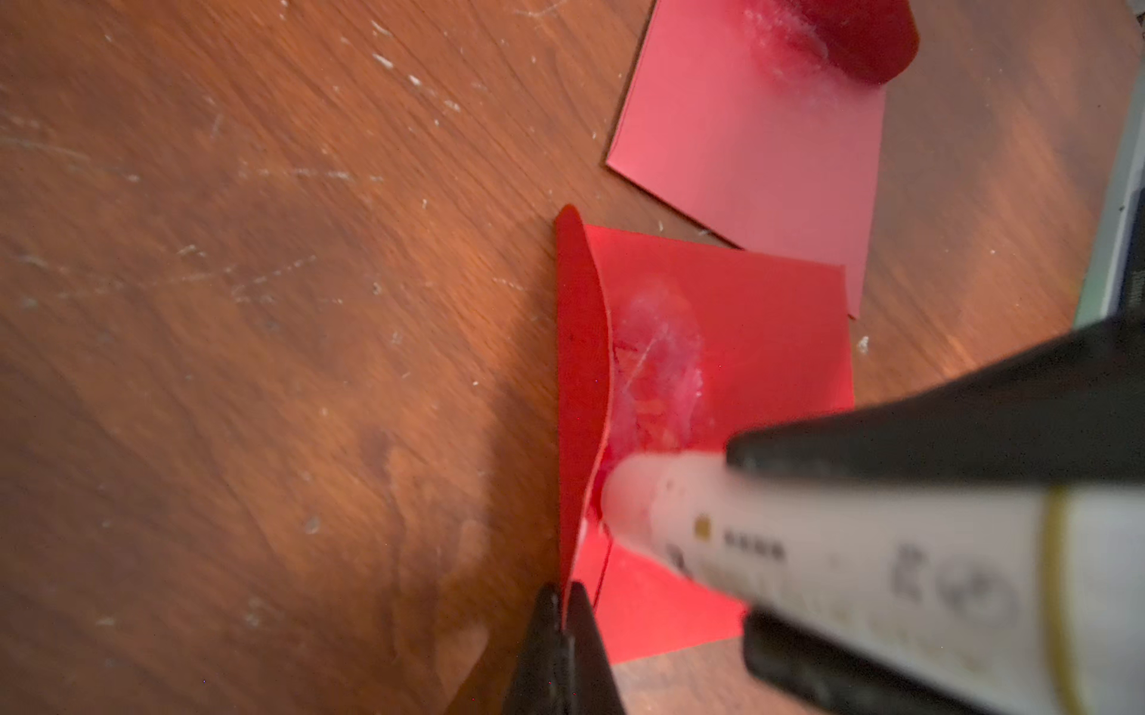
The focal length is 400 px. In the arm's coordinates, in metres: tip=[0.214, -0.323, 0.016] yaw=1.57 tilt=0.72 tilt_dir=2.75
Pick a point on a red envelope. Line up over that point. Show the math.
Red envelope: at (749, 130)
Spot straight below the gripper: (557, 588)
Gap right in the image ~ 0.072 m
Gap up in the image ~ 0.139 m
Image right, in the arm's axes = (cos(yaw), sin(yaw)) = (cos(1.57), sin(1.57)) = (0.001, 1.000)
Image up, in the arm's axes = (-sin(yaw), cos(yaw)) = (-1.000, 0.001)
Move = gap right * image right + gap up * image up = 0.072 * (0.001, 1.000) + 0.139 * (-1.000, 0.001) = (-0.139, 0.072) m
Goal = tip + move = (0.214, -0.323) + (-0.139, 0.072) = (0.075, -0.251) m
Length of the move = sqrt((-0.139)**2 + 0.072**2) = 0.157 m
Lined up to begin with (within 0.02 m)? 0.157 >= 0.02, so no
